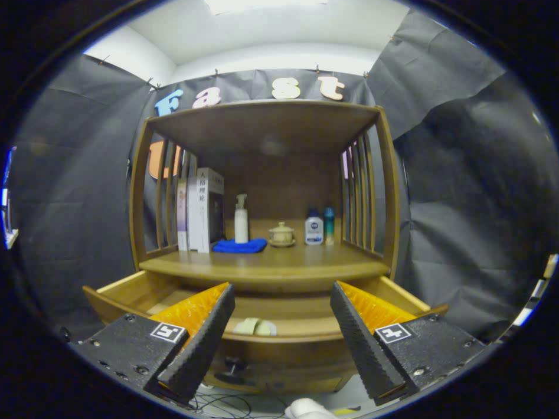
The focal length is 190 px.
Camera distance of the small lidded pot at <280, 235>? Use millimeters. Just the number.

589

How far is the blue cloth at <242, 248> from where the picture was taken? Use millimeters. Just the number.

522

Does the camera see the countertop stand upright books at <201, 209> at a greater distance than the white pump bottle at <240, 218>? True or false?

False.

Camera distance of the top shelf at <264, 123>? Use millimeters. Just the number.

422

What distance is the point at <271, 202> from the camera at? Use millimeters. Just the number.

670

